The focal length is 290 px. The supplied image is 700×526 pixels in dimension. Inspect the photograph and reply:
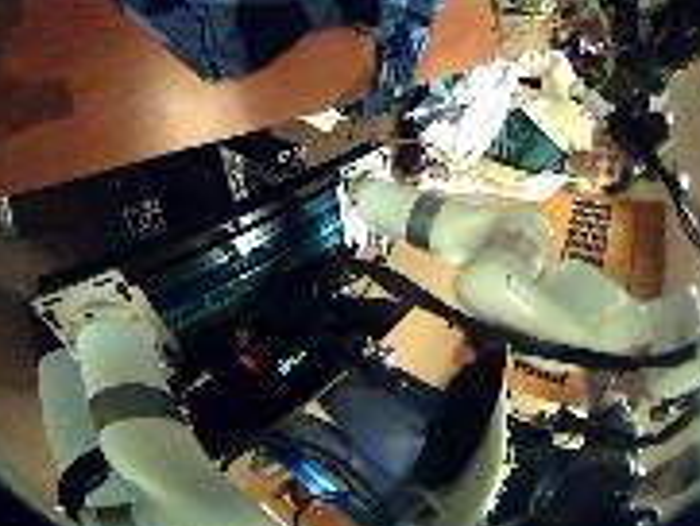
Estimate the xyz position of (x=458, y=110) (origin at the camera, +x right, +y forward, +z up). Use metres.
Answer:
(0.336, 0.770, 0.428)

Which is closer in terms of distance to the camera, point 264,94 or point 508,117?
point 264,94

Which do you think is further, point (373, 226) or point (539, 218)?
point (373, 226)

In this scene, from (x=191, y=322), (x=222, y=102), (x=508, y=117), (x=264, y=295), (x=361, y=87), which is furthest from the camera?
(x=508, y=117)

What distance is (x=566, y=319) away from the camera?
277mm

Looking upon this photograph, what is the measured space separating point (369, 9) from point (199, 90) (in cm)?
25.2

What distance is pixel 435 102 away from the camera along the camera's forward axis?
30.50 inches

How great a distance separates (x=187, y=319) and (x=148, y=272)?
0.096 meters

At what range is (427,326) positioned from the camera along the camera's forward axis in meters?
3.158

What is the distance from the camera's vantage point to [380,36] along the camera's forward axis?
32.4cm

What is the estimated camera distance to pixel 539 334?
0.300 metres

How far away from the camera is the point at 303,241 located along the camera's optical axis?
0.494m

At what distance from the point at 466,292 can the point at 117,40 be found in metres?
0.432

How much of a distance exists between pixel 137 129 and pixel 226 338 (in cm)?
34.8

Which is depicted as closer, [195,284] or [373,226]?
[195,284]

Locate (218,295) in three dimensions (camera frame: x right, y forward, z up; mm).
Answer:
(-182, 432, -60)

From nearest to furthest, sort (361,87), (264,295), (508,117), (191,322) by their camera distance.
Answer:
(361,87)
(191,322)
(264,295)
(508,117)

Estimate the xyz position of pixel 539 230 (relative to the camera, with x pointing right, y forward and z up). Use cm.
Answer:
(24.5, 36.0, 1.9)

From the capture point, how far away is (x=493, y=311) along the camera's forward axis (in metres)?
0.329

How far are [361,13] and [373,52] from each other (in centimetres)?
7.0

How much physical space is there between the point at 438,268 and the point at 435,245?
246.8 centimetres

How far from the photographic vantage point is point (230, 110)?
260 millimetres

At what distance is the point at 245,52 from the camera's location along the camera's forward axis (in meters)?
0.222
